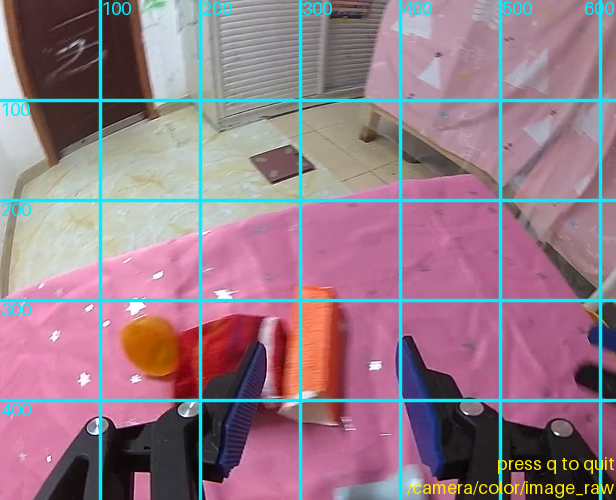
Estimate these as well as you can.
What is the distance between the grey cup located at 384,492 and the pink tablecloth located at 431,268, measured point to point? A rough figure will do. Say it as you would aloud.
One hundred eighty-seven millimetres

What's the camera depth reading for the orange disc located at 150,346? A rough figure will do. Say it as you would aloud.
One hundred eighty-one millimetres

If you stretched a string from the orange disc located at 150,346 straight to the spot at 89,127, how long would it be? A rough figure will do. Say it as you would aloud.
Two thousand three hundred ninety millimetres

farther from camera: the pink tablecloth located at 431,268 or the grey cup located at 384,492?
The pink tablecloth

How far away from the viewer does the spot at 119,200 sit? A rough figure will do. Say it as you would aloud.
One thousand four hundred forty-eight millimetres

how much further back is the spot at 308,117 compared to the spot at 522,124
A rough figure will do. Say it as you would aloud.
Nine hundred fifty-eight millimetres

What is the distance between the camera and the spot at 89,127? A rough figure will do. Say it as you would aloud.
One thousand seven hundred ninety-one millimetres

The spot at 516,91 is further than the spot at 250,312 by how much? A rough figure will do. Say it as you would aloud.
Seven hundred sixty-nine millimetres

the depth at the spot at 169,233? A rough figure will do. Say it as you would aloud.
One thousand three hundred five millimetres

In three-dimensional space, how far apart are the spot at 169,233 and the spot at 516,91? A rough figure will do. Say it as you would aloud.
One thousand five hundred ninety-six millimetres

